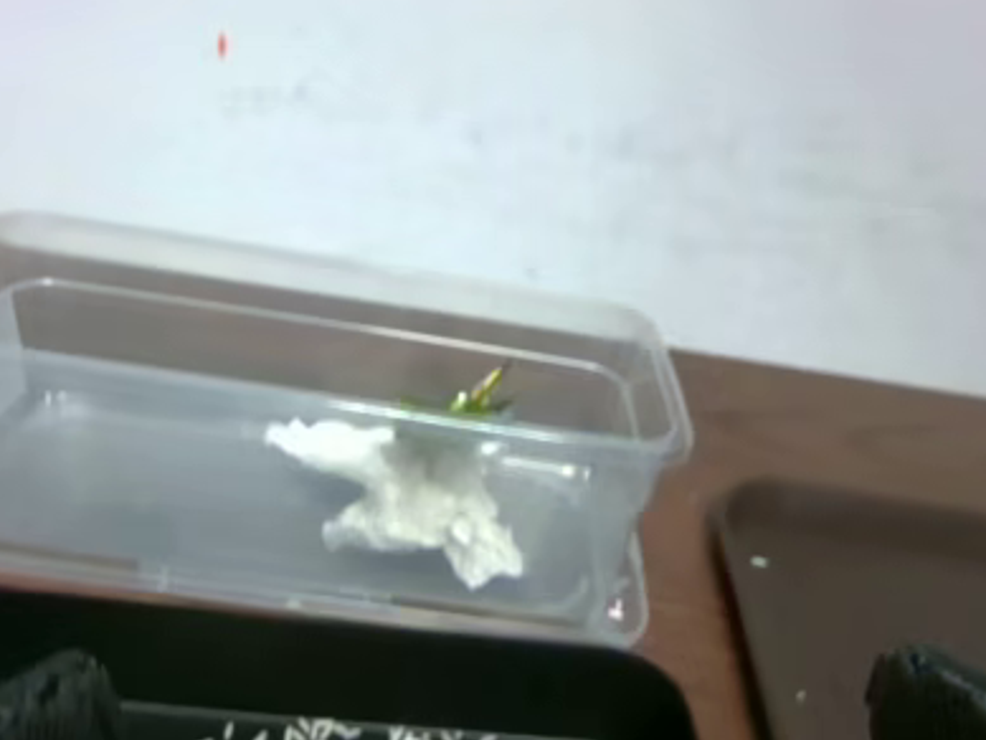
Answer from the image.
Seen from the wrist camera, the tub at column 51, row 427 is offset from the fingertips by 16 centimeters left.
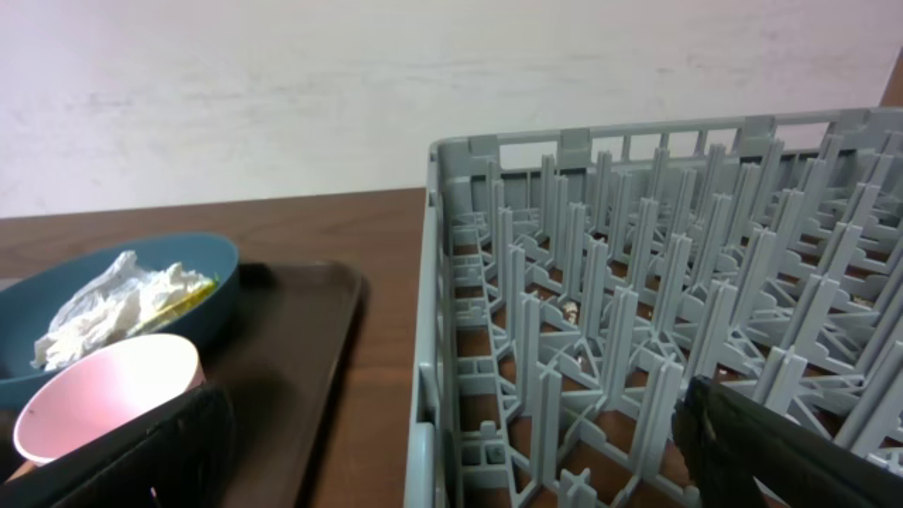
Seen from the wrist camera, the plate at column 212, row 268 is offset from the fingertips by 22 centimeters left.
